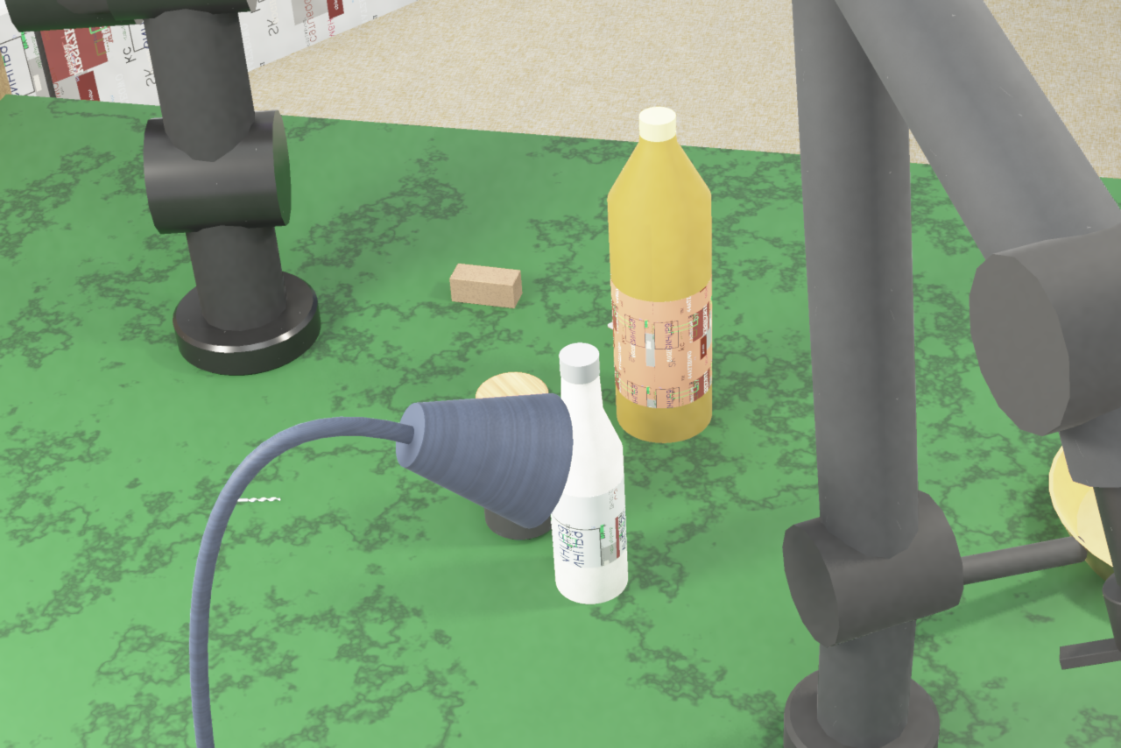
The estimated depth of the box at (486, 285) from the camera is 6 feet.
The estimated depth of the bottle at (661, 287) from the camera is 5 feet.
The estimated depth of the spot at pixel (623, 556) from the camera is 5 feet.
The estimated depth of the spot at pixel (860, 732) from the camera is 4 feet.
